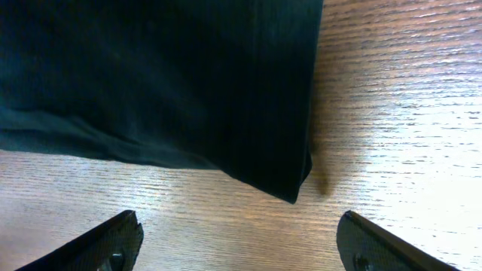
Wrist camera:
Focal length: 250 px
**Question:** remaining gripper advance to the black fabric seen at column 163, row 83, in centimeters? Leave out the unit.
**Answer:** 2.6

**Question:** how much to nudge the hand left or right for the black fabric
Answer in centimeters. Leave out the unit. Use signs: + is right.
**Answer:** -3.1

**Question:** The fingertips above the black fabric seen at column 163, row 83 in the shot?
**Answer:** no

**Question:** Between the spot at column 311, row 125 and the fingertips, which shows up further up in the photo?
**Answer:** the spot at column 311, row 125

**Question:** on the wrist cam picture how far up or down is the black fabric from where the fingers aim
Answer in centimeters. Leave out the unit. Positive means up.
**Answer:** 4.9

